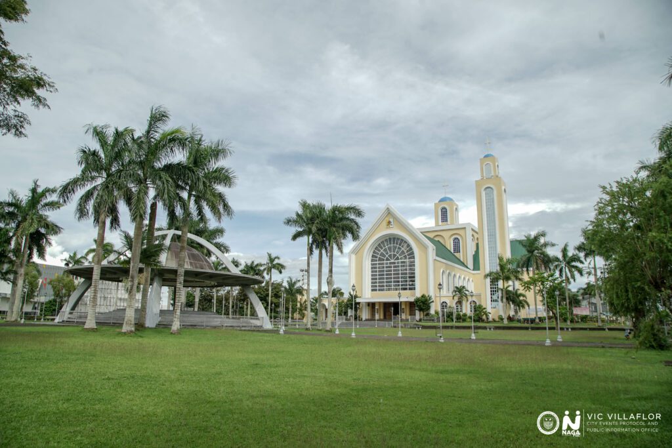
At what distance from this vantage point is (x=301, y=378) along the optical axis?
9906 mm

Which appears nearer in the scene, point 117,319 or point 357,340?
point 357,340

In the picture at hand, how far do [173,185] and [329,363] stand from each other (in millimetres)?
13986

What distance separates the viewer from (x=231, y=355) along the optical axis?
13914 mm

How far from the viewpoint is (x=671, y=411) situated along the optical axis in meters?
7.36

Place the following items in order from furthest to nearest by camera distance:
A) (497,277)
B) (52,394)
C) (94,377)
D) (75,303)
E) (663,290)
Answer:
(497,277), (75,303), (663,290), (94,377), (52,394)

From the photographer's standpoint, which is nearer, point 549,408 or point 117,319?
point 549,408

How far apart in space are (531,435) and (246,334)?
21.7 m

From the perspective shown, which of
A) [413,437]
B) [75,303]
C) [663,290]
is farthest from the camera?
[75,303]

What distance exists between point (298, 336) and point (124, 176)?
12896 mm

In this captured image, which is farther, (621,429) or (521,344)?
(521,344)

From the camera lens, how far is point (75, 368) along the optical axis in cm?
993

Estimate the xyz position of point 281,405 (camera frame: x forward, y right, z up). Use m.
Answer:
(7.29, -0.89, -2.99)

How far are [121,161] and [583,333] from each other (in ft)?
117

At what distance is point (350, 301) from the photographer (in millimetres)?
65938

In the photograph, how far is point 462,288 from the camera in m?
60.7

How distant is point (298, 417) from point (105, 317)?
121 feet

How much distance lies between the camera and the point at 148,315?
3078cm

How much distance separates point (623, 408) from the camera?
24.7 ft

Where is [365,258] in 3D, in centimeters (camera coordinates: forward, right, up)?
(6594, 444, -508)

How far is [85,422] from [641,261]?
14.5 meters

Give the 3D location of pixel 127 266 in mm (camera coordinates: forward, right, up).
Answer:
(25688, -12083, -2474)

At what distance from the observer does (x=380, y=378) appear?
10.0 metres
